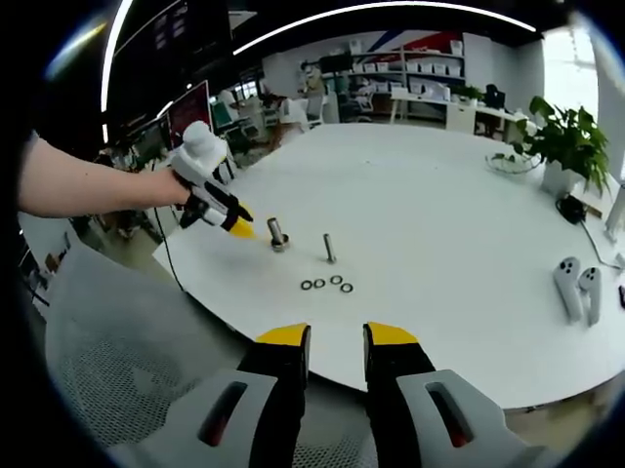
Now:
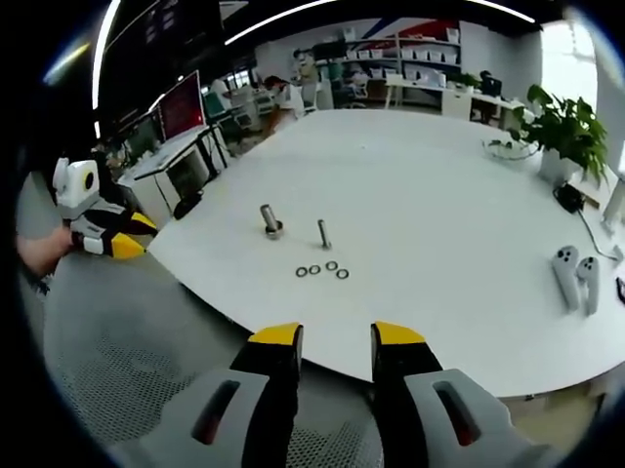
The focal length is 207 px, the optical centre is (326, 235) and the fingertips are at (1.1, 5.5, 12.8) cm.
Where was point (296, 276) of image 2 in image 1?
[301, 289]
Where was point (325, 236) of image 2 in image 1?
[330, 250]
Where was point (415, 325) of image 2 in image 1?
[409, 327]
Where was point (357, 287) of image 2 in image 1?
[361, 300]
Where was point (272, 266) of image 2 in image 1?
[277, 279]
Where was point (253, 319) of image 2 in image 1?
[255, 328]
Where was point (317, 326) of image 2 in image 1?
[321, 338]
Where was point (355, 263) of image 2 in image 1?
[360, 276]
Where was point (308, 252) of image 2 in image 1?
[313, 265]
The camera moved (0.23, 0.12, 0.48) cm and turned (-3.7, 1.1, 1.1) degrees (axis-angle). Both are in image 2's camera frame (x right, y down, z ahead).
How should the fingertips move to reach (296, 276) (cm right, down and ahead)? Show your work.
Same point in image 1: (301, 289)
Lens distortion: small
Without the rotation = (301, 289) rotated by (3.7, -1.1, -1.1) degrees = (298, 276)
Shift in x = 298 − 296 = 2 px, too small to triangulate
Depth ≈ 31.9 cm
Right of the camera = (x − centre x) × depth / focal length = (296 − 326) × 31.9 / 207 = -4.6 cm
Down from the camera = (y − centre y) × depth / focal length = (276 − 235) × 31.9 / 207 = 6.3 cm
From the fingertips = (right, down, depth) − fingertips = (-4.6, 6.3, 31.9) − (1.1, 5.5, 12.8) = (-5.7, 0.8, 19.1) cm
Between the fingers? no
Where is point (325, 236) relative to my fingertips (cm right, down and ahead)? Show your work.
Same point in image 1: (330, 250)
Lens distortion: small
Without the rotation = (330, 250) rotated by (3.7, -1.1, -1.1) degrees = (326, 237)
Shift in x = 326 − 325 = 1 px, too small to triangulate
Depth ≈ 33.1 cm
Right of the camera = (x − centre x) × depth / focal length = (325 − 326) × 33.1 / 207 = -0.2 cm
Down from the camera = (y − centre y) × depth / focal length = (236 − 235) × 33.1 / 207 = 0.2 cm
From the fingertips = (right, down, depth) − fingertips = (-0.2, 0.2, 33.1) − (1.1, 5.5, 12.8) = (-1.3, -5.3, 20.3) cm
Between the fingers? no
